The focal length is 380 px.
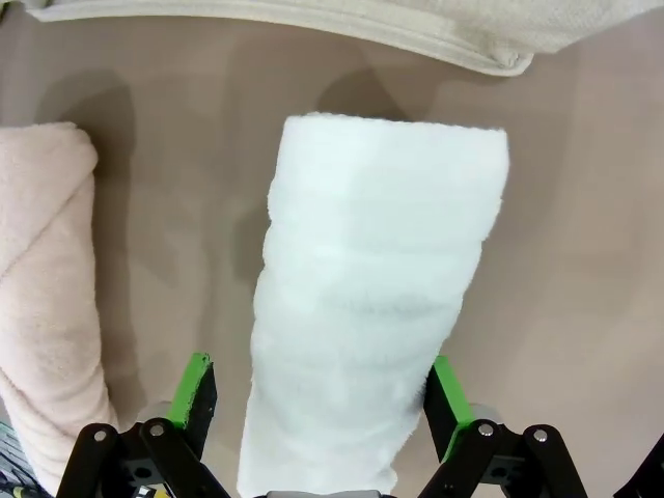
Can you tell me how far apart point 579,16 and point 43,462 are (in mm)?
330

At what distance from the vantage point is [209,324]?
0.638 ft

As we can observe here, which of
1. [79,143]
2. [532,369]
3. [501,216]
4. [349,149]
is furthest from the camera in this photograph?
[532,369]

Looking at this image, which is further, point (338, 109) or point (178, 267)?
point (178, 267)

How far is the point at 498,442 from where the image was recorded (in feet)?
0.28

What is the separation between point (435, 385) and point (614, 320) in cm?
16.9

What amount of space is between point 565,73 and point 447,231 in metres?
0.13

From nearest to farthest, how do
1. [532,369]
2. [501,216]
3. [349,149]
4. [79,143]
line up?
[349,149]
[79,143]
[501,216]
[532,369]

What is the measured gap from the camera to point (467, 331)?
0.644 ft

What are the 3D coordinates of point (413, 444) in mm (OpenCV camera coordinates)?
(54, 126, 226)

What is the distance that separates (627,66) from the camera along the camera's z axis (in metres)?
0.14

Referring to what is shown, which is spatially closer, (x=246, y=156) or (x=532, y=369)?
(x=246, y=156)

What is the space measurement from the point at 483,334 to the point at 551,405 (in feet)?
0.31

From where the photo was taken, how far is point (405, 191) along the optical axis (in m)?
0.09

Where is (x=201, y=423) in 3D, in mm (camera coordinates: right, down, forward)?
(-41, 53, 105)

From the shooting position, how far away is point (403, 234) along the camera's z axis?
3.87 inches

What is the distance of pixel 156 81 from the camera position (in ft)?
0.50

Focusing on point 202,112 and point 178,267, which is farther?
point 178,267

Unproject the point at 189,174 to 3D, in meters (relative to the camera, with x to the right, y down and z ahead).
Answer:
(-0.068, -0.039, 0.168)

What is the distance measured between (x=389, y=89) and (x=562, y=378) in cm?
21.0

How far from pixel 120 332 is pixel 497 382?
0.23m

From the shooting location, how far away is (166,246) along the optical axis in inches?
7.08

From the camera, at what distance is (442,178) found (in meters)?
0.09
